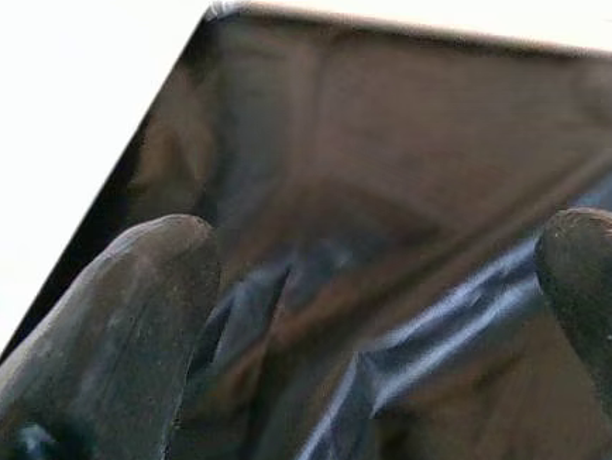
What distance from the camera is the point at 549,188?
32.9cm

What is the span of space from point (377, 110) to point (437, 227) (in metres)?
0.13

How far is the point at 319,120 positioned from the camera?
1.251 feet

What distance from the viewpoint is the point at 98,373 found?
0.06m

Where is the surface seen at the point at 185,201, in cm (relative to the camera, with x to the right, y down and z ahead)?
(-6.3, -1.6, 31.0)

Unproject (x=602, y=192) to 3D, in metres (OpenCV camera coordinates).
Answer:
(0.174, -0.022, 0.329)

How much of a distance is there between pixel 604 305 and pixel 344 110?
328 millimetres

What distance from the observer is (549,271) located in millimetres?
98

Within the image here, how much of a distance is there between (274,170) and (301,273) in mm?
85

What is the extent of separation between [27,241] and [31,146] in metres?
0.04

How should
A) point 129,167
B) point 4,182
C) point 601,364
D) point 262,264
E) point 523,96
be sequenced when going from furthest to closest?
point 523,96, point 129,167, point 262,264, point 4,182, point 601,364

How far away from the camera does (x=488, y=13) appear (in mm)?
508

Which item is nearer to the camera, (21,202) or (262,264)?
(21,202)

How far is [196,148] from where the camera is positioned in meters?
0.35

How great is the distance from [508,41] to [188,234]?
1.622 ft

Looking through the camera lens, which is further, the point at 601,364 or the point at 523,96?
the point at 523,96

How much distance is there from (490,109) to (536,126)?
0.04 meters

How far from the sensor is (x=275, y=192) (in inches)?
12.58

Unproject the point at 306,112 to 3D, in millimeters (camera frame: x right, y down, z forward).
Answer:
(1, -80, 388)

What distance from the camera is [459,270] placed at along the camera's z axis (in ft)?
0.91

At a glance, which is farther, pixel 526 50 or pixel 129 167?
pixel 526 50

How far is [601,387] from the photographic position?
0.270 ft

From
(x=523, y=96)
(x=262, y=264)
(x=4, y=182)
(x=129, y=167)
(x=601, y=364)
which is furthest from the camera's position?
(x=523, y=96)
